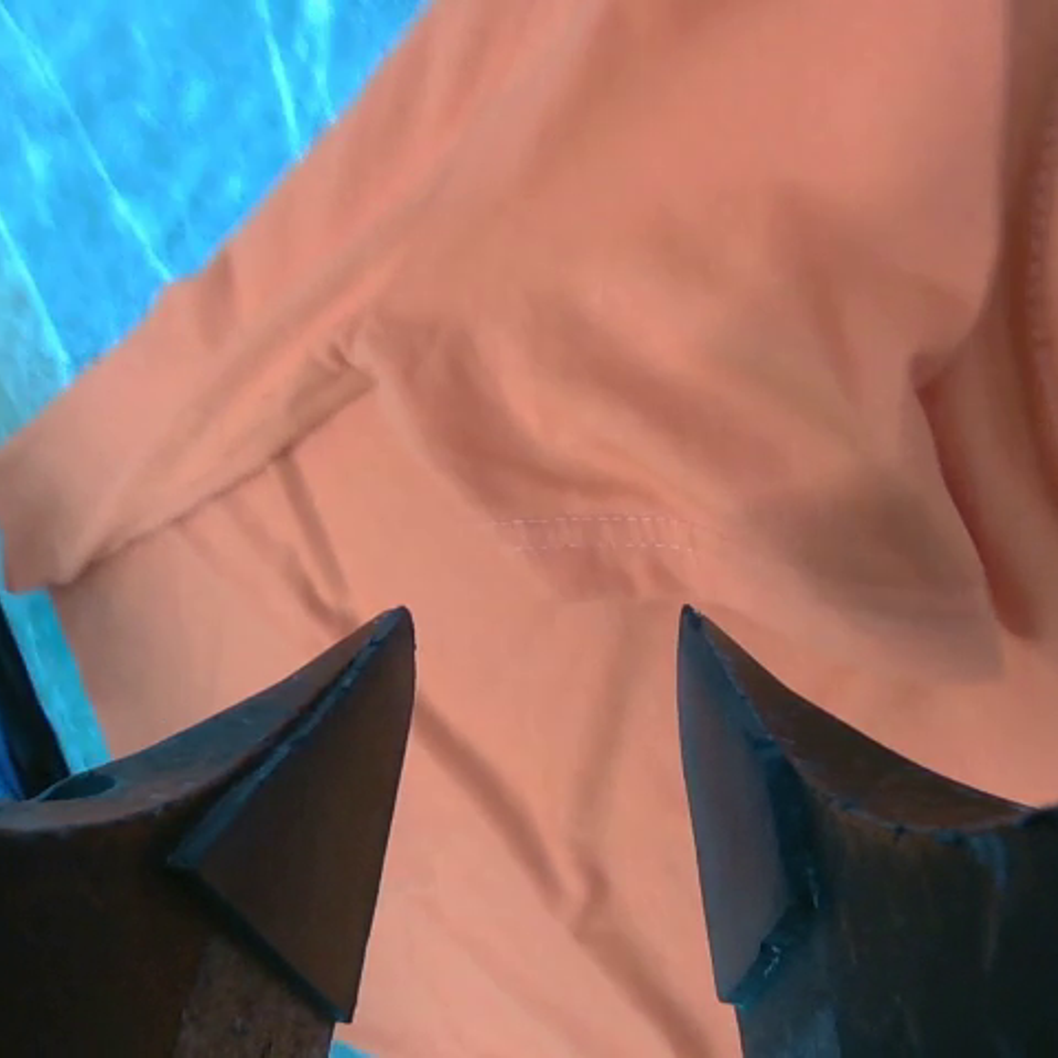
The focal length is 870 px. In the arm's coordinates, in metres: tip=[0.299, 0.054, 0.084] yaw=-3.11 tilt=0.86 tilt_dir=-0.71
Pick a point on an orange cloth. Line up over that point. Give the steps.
Orange cloth: pixel (803, 318)
Spot straight below the gripper: (737, 534)
Error right in the picture ~ 0.009 m
Error up in the picture ~ 0.048 m
Picture right, in the arm's axes = (cos(yaw), sin(yaw)) = (cos(-3.11), sin(-3.11)) = (-1.000, -0.032)
Picture up, in the arm's axes = (-sin(yaw), cos(yaw)) = (0.032, -1.000)
Move = error right * picture right + error up * picture up = 0.009 * (-1.000, -0.032) + 0.048 * (0.032, -1.000) = (-0.007, -0.048) m
Goal = tip + move = (0.299, 0.054) + (-0.007, -0.048) = (0.292, 0.006) m
Length of the move = sqrt((-0.007)**2 + (-0.048)**2) = 0.049 m
Lined up before the move (within 0.02 m)? 0.049 >= 0.02, so no
